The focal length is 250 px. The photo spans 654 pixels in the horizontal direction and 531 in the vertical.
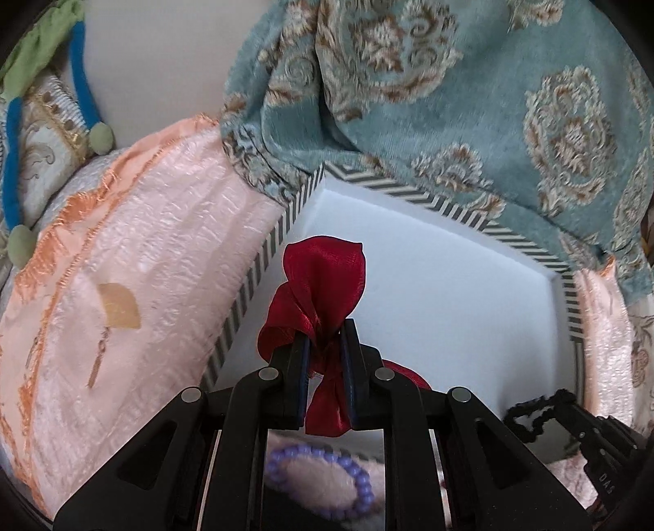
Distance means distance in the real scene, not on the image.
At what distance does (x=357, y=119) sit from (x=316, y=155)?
66mm

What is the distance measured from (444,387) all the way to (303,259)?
146 millimetres

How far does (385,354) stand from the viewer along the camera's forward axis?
0.17 metres

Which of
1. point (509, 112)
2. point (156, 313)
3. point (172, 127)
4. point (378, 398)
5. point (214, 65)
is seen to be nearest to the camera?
point (378, 398)

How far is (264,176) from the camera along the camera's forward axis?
25.2cm

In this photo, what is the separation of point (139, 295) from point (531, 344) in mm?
380

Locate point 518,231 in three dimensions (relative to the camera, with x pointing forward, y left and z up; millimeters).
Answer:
(256, -256, 47)

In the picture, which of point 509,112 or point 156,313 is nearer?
point 156,313

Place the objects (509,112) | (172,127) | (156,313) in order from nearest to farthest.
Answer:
(156,313), (509,112), (172,127)

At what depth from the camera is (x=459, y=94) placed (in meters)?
0.21

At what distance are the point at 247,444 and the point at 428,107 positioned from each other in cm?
32.6

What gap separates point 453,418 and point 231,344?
0.443 ft

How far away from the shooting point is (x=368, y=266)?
0.21 meters

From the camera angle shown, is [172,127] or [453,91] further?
[172,127]

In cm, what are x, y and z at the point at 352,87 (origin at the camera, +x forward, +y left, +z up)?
(22.4, -3.1, 19.7)

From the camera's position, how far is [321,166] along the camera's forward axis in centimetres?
23.2

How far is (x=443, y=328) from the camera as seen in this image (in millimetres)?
188

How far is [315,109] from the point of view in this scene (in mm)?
250

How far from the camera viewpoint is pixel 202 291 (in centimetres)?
17.4

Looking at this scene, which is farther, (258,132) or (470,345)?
(258,132)

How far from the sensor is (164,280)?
0.19 m

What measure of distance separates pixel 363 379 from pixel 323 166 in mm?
210

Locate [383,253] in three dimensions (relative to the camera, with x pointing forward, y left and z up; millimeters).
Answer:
(222, -53, 12)
